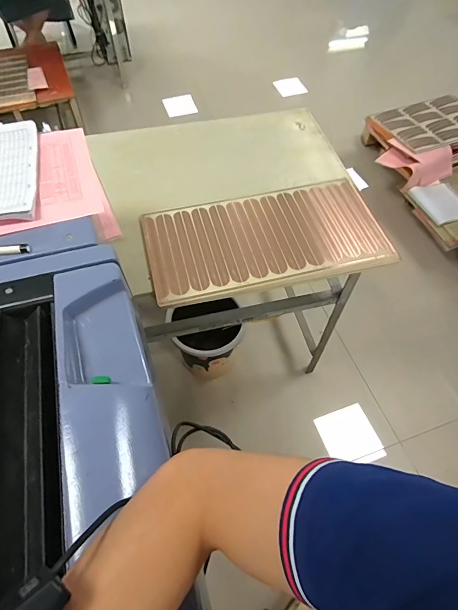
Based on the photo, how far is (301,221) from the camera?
797mm

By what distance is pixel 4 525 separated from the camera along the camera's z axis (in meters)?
0.314

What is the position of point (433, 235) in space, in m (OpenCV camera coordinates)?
(0.931, -0.316, 1.669)

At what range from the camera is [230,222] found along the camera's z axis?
0.794 m

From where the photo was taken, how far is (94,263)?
17.68 inches

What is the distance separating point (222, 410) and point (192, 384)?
0.142m

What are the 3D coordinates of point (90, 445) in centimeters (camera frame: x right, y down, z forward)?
(-13.3, 13.6, 35.4)

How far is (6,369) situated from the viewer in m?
0.388

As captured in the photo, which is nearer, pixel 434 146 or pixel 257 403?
pixel 257 403

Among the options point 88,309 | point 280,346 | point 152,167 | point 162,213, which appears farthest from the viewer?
point 280,346

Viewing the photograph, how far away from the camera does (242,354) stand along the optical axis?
1368 mm

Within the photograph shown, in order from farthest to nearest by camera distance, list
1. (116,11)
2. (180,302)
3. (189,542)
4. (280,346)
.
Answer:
(116,11)
(280,346)
(180,302)
(189,542)

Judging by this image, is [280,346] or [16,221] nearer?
[16,221]

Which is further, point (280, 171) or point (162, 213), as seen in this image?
point (280, 171)

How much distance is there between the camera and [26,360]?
15.91 inches

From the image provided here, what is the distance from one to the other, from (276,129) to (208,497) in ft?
3.198

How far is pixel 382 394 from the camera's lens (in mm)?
1387

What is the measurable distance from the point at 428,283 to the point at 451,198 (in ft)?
1.339

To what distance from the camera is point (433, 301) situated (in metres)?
1.840

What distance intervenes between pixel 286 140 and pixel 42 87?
5.227ft

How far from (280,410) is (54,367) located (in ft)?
3.612

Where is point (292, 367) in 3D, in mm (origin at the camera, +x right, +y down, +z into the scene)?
(248, 242, 1423)

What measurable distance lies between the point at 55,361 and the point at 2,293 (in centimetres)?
11.9
